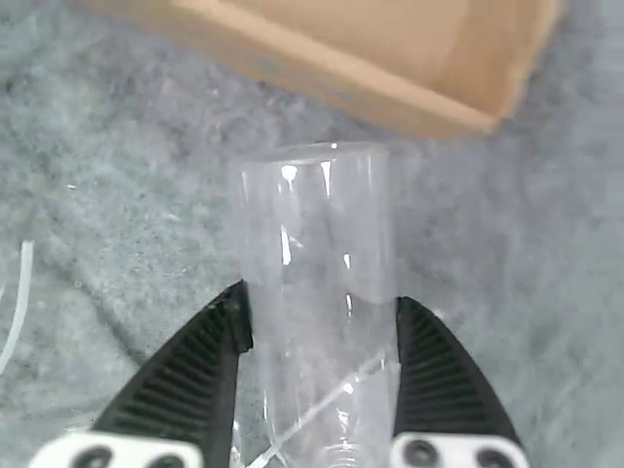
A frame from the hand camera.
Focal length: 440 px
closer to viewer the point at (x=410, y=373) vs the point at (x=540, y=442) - The point at (x=410, y=373).
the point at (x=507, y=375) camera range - 195 mm.
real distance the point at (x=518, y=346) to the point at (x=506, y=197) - 66 mm.
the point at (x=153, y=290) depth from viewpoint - 174 mm.
